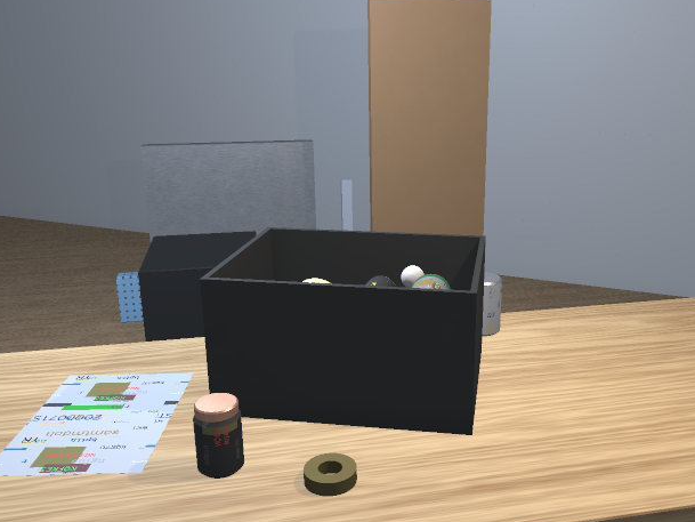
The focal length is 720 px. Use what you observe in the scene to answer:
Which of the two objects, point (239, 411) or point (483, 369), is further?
point (483, 369)

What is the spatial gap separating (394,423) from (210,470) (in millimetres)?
271

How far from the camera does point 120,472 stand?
39.02 inches

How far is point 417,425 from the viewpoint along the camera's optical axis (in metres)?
1.06

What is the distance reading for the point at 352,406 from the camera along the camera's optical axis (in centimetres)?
107.3

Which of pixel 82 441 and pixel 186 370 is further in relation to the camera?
pixel 186 370

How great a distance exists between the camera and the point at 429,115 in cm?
249.7

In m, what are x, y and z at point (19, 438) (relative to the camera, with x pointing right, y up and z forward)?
(-0.471, -0.255, 1.086)

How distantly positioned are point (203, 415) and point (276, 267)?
45.7 centimetres

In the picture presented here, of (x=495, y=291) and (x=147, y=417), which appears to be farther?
(x=495, y=291)

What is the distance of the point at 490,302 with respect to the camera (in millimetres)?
1360

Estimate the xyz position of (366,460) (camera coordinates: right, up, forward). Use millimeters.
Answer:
(27, -274, 992)

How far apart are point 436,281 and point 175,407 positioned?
0.46 metres

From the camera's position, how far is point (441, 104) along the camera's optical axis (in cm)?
249.1

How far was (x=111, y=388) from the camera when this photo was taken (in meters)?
1.23

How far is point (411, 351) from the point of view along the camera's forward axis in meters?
1.02

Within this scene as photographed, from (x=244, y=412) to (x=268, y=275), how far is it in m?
0.30
